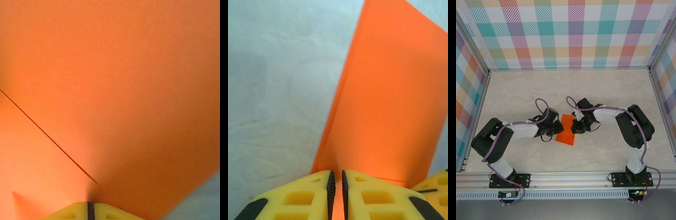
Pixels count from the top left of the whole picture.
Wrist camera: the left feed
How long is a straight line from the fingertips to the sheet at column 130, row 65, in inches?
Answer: 2.3 in
